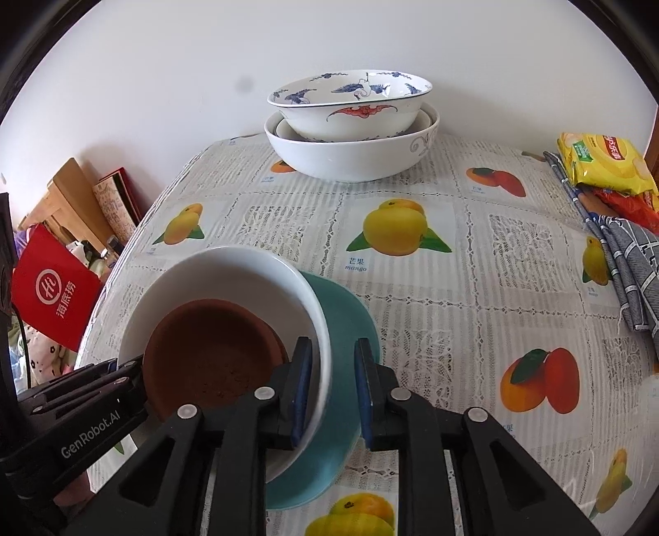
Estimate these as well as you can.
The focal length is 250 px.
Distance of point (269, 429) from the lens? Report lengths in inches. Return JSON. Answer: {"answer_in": 2.6}
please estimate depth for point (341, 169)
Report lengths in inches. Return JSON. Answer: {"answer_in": 8.6}
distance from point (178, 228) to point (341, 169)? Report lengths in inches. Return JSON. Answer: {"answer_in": 8.1}
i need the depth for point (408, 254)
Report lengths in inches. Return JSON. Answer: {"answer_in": 7.9}
